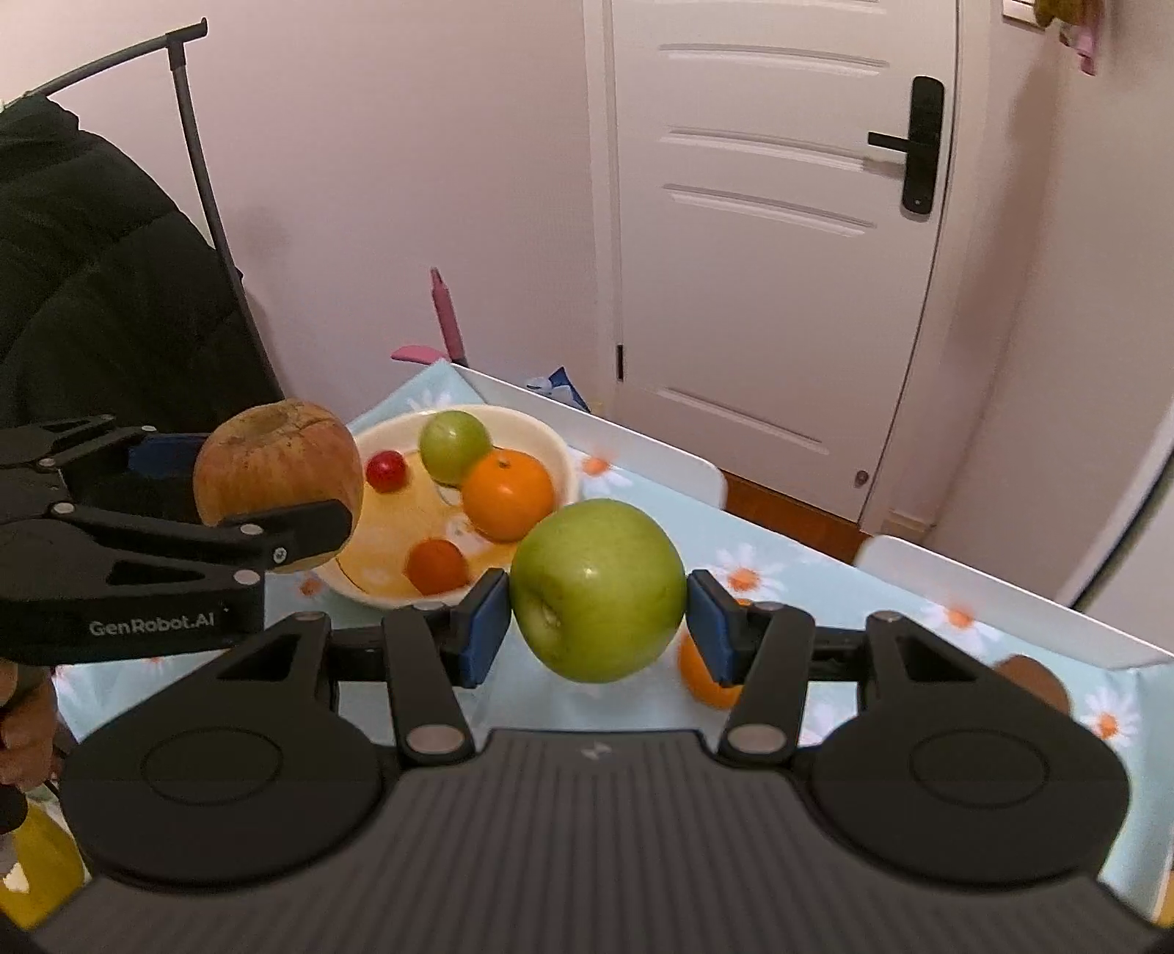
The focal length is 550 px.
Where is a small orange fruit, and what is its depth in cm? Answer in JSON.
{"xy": [507, 492], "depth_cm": 33.1}
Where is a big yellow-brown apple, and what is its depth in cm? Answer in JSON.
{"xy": [287, 452], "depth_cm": 16.8}
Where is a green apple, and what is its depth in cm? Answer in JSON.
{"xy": [596, 577], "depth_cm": 12.1}
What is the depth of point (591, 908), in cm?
3.4
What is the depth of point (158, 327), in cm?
45.8
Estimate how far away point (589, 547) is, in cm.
12.6
